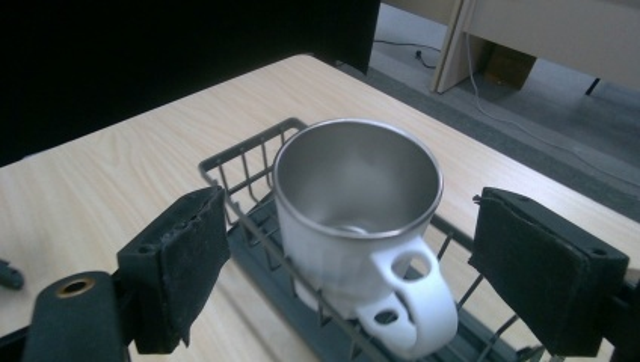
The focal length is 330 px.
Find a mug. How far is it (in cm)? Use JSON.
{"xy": [358, 177], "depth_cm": 22.3}
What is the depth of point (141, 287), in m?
0.064
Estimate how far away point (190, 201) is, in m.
0.085
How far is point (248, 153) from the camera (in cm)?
40.0
